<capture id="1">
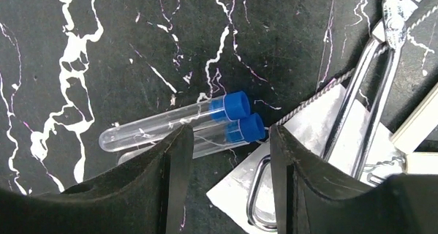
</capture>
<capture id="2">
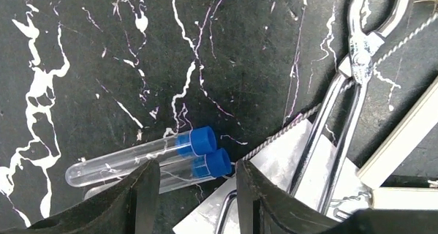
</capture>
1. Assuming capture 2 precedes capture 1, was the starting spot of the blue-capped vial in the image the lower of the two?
Yes.
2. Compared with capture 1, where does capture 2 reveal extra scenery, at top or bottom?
Top.
